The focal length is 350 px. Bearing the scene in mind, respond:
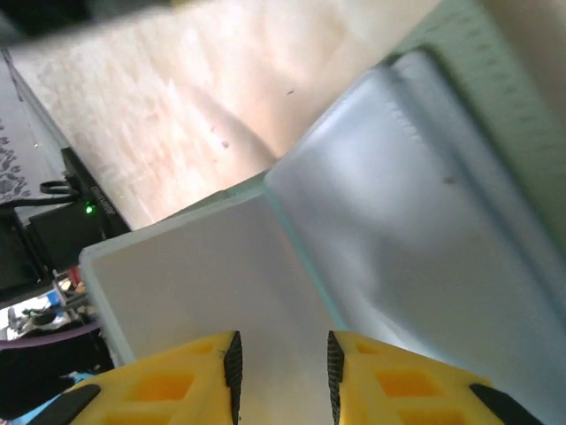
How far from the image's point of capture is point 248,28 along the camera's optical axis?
0.371 ft

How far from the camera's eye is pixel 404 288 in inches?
4.17

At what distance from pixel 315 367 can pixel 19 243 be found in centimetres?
31.8

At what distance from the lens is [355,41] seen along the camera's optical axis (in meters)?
0.087

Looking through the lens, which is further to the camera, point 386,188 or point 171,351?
point 386,188

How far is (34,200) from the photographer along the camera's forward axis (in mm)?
337

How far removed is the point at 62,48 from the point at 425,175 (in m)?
0.303

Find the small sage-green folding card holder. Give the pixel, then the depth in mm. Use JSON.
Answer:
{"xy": [416, 204], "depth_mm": 93}

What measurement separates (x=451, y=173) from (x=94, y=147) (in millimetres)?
319

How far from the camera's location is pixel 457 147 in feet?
0.259

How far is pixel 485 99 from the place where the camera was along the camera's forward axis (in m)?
0.071

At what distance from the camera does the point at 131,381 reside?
2.55 inches

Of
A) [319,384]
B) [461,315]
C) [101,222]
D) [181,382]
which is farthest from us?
[101,222]

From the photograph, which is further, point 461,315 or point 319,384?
point 319,384

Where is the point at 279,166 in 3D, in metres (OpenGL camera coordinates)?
(-0.002, 0.018, -0.128)

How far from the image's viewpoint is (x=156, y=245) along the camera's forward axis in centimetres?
10.6

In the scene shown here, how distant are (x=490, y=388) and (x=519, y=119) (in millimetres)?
51

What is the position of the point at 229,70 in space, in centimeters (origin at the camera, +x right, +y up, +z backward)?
(-2.0, 5.4, -12.9)
